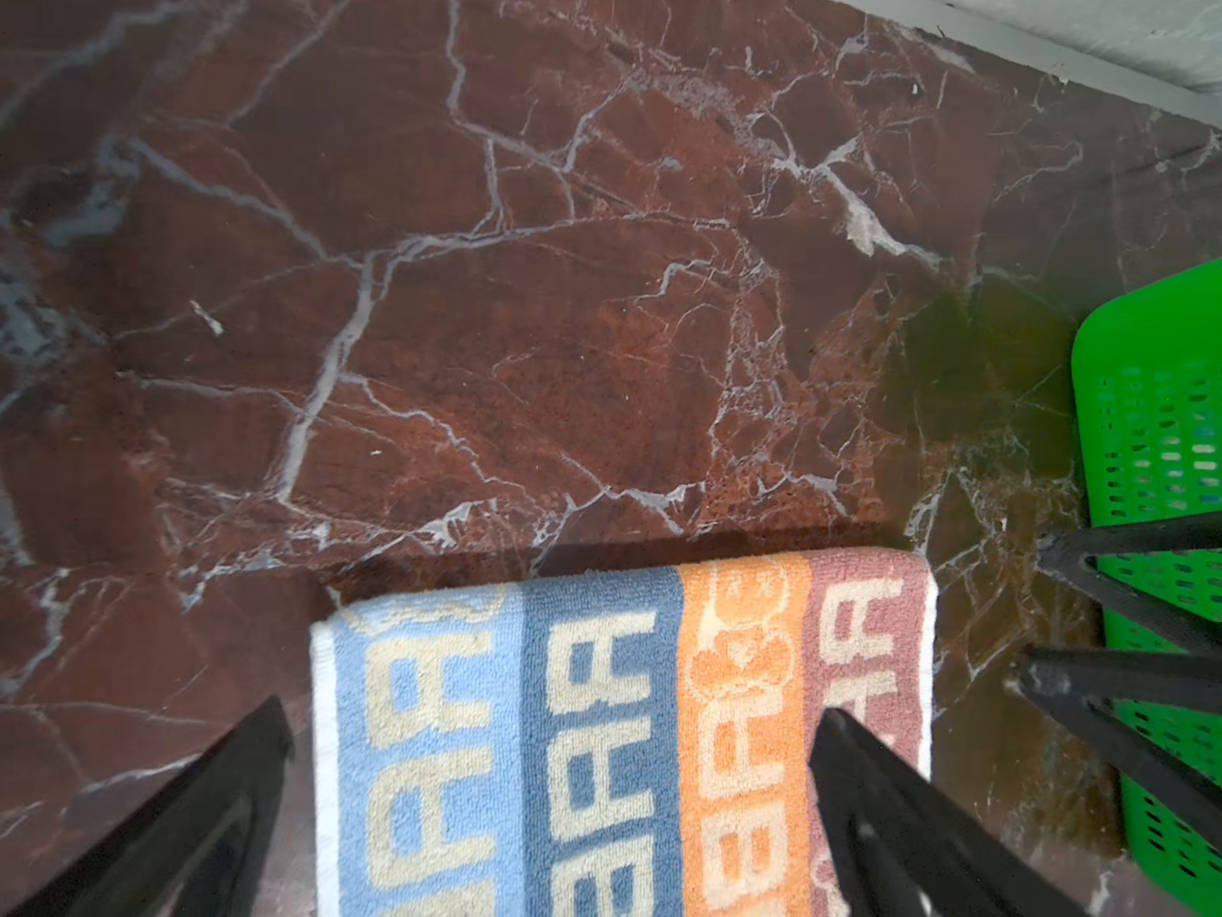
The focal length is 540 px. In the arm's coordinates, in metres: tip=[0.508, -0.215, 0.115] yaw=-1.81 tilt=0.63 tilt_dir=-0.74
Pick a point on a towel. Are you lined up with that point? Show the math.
Towel: at (562, 734)
Going straight down, the gripper lands at: (451, 621)
Error right in the image ≈ 0.042 m
Error up in the image ≈ -0.043 m
Image right, in the arm's axes = (cos(yaw), sin(yaw)) = (cos(-1.81), sin(-1.81)) = (-0.237, -0.972)
Image up, in the arm's axes = (-sin(yaw), cos(yaw)) = (0.972, -0.237)
Move = error right × image right + error up × image up = 0.042 × (-0.237, -0.972) + (-0.043) × (0.972, -0.237) = (-0.052, -0.031) m
New position = tip + move = (0.508, -0.215) + (-0.052, -0.031) = (0.456, -0.246) m
Distance to move = √((-0.052)² + (-0.031)²) = 0.061 m
Lined up (within 0.02 m)? 0.061 ≥ 0.02, so no
